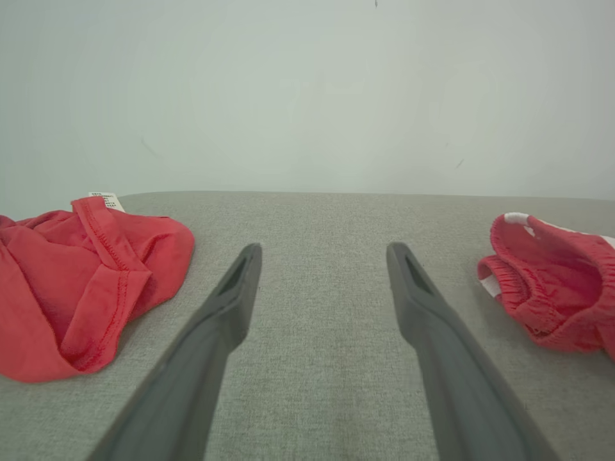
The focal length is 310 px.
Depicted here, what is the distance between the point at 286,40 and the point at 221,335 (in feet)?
1.778

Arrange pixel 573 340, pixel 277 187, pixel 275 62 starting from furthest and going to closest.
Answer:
1. pixel 277 187
2. pixel 275 62
3. pixel 573 340

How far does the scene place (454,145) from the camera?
56.9 cm

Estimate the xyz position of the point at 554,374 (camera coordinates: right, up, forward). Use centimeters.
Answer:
(15.7, -9.2, 18.3)

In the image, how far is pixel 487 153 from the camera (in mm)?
570

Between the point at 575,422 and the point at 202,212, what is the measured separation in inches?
15.24

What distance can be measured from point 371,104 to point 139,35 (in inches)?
15.52

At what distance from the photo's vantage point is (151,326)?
23.1 cm

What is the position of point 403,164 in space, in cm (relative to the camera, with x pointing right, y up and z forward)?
(18.3, 12.4, 58.9)

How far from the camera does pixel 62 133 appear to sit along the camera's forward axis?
0.598 metres

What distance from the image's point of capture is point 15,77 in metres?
0.555

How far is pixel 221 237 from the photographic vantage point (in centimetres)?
33.3

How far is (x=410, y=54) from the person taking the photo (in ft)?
1.657

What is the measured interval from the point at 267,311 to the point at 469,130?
51.3 centimetres

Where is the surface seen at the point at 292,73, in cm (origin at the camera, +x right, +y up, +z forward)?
(-2.3, 26.0, 53.0)

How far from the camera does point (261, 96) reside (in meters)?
0.549

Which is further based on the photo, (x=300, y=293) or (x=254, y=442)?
(x=300, y=293)

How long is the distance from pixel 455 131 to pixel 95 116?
651mm

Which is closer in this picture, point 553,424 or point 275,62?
point 553,424

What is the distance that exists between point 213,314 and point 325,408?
5.19 inches

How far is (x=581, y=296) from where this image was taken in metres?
0.186

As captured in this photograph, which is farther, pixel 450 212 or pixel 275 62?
pixel 275 62

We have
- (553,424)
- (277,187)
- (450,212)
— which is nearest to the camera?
(553,424)
